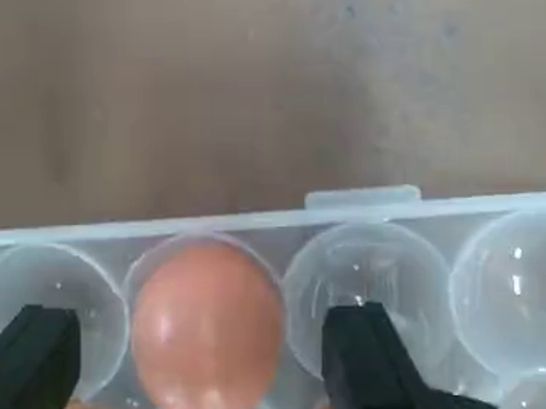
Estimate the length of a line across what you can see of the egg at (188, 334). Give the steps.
Actual size ≈ 4.0 cm
Edges: (131, 334), (282, 334)
Size in the image = 282 − 131 = 151 px
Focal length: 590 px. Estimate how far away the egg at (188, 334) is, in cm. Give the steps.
Distance from the camera = focal length × actual size ÷ size in the image = 590 × 4.0 ÷ 151 = 15.6 cm
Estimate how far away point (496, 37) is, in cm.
18.3
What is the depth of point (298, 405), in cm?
17.3
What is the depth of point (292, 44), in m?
0.19
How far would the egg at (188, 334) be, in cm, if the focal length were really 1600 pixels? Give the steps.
Distance from the camera = focal length × actual size ÷ size in the image = 1600 × 4.0 ÷ 151 = 42.4 cm
